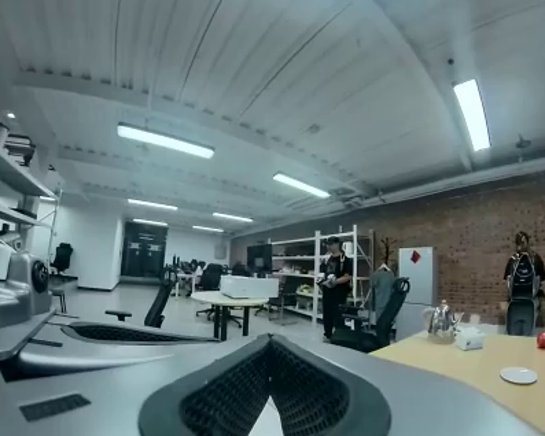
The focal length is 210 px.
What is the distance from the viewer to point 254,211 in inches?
232.32

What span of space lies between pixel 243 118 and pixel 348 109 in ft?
3.992

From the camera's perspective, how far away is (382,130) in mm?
2390

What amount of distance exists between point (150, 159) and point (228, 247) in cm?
393.4

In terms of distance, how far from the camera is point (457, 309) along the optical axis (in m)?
2.401

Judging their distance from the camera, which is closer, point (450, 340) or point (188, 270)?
point (450, 340)

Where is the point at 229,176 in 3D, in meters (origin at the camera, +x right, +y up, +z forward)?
(-0.840, 0.835, 4.050)

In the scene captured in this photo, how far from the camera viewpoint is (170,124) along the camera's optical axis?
2441 millimetres

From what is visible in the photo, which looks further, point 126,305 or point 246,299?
point 126,305

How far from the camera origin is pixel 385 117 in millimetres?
2138

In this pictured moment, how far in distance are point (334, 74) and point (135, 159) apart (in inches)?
136.53

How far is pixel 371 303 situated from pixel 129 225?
670.3cm

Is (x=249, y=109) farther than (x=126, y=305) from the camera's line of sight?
No

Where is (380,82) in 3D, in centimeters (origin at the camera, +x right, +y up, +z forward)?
(102.9, 131.0, 168.8)

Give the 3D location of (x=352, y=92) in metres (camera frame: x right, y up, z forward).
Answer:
(0.797, 1.278, 1.874)

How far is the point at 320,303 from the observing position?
14.012ft

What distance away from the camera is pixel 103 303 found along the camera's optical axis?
3.676m

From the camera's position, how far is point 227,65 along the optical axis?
1.653 metres

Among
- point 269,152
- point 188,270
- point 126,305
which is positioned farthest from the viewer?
point 188,270

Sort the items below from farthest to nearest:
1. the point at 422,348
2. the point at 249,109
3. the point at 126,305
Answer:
the point at 126,305 → the point at 249,109 → the point at 422,348

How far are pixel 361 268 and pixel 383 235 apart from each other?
2.610 ft

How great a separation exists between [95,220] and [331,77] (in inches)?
265.24

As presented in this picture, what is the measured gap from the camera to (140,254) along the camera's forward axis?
5.632 metres
